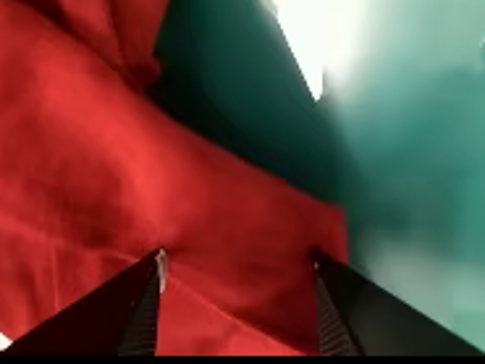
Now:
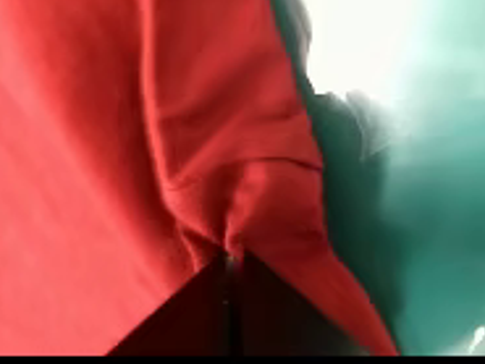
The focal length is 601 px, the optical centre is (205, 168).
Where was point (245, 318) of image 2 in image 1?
on the gripper
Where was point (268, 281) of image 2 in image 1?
on the gripper
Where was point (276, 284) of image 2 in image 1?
on the gripper
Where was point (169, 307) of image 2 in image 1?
on the gripper
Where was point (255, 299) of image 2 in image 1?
on the gripper
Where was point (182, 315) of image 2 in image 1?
on the gripper
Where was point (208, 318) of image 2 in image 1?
on the gripper
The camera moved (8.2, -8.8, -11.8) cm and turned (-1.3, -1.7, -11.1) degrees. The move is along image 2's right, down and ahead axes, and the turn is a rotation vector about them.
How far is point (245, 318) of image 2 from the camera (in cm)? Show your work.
In image 1: it moves with the camera, so can't triangulate
Estimated depth ≈ 12.5 cm
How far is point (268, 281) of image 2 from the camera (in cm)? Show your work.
In image 1: it moves with the camera, so can't triangulate
Estimated depth ≈ 14.0 cm
